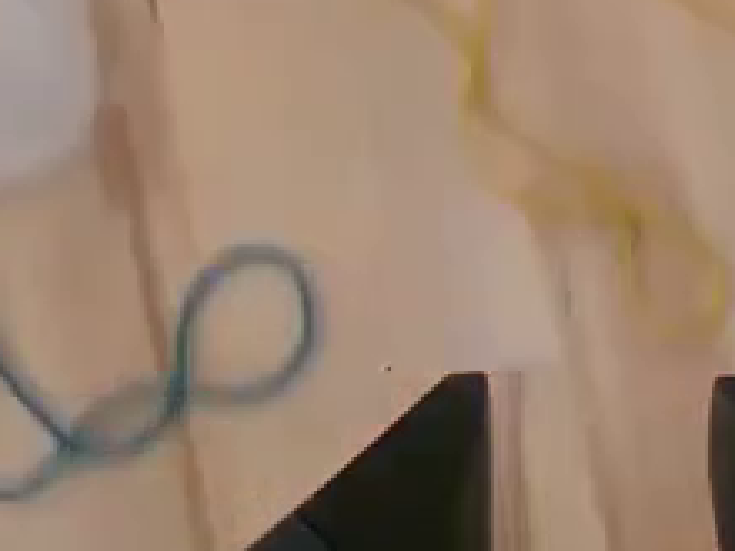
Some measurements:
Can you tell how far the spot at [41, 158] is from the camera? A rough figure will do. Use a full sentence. Along the camera's viewing axis, the spot at [41, 158] is 31cm out.
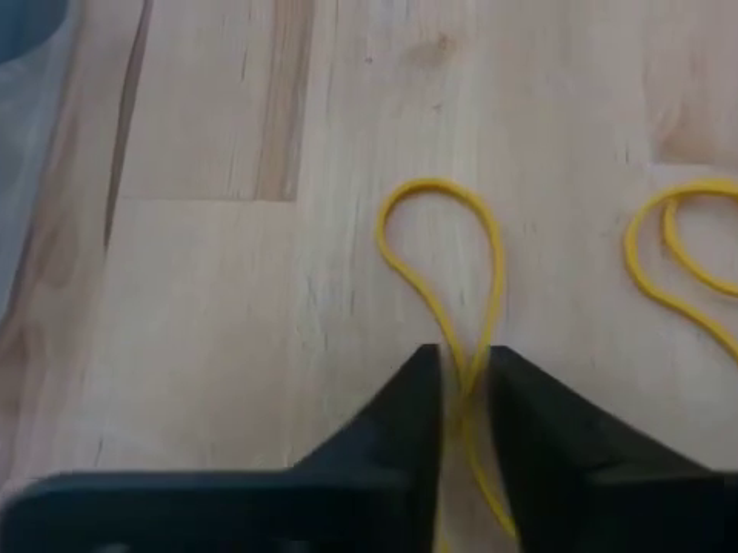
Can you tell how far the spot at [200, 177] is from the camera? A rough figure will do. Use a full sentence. Along the camera's viewing axis, the spot at [200, 177] is 13cm out.
